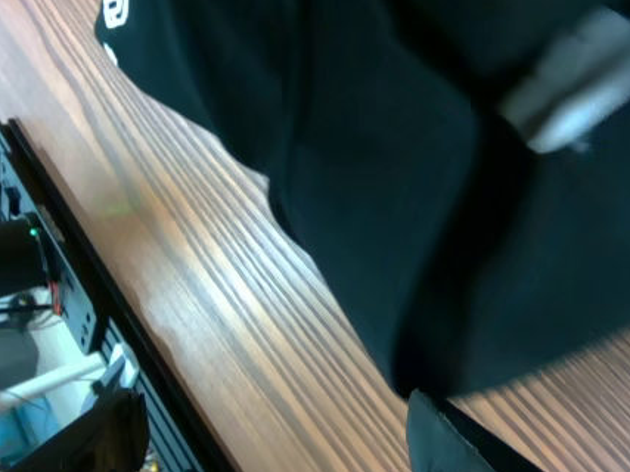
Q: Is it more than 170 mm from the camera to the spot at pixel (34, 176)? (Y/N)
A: Y
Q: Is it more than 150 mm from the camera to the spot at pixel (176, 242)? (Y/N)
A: Y
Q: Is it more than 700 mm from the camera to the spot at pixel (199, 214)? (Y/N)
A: N
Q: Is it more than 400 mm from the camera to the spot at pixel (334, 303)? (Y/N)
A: N
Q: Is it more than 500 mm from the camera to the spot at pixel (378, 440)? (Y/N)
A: N
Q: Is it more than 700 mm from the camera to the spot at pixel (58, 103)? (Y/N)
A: N
